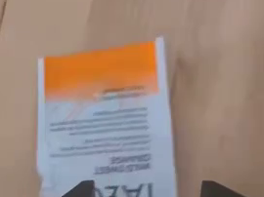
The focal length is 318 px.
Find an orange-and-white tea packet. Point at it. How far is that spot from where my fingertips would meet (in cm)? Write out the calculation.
Where the fingertips would meet: at (152, 194), depth ≈ 10.9 cm
Orange-and-white tea packet: at (104, 123), depth ≈ 14.8 cm
Ahead = object depth − fingertip depth = 14.8 − 10.9 = 3.9 cm
Right of the fingertips ≈ -1.9 cm
Down from the fingertips ≈ -2.6 cm
Straight-line distance = √(ahead² + right² + down²) = √(3.9² + (-1.9)² + (-2.6)²) = 5.1 cm
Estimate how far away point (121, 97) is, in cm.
14.7
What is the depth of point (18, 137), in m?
0.159
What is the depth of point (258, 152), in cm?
13.9
